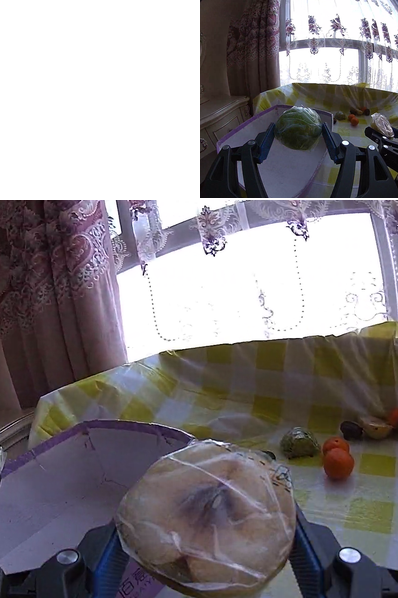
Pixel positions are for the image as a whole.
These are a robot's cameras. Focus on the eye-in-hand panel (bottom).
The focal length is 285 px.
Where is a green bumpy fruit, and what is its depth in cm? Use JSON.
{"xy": [297, 443], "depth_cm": 43.0}
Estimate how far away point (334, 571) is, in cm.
7.3
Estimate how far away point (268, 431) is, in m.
0.530
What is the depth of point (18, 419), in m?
0.580
